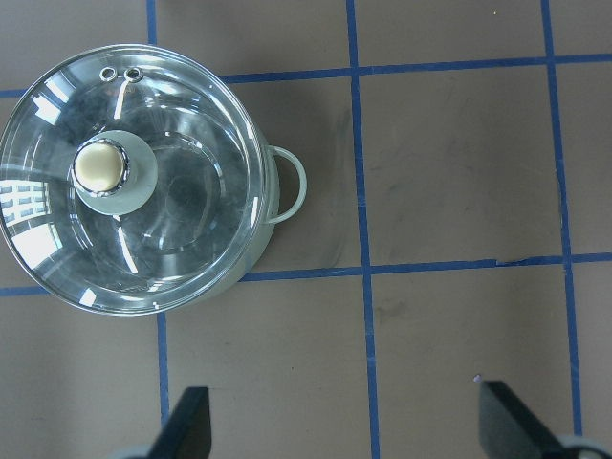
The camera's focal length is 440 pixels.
What's the camera's distance to the point at (551, 69)?

Maybe 517 mm.

Compute the depth of the point at (429, 408) in camera coordinates.

Close to 509 mm.

Is the point at (254, 152) farther from the camera than the point at (569, 403), or is it the other way around?

The point at (569, 403), by depth.

Distance of the point at (488, 200) from the lens?

That's 514 mm.

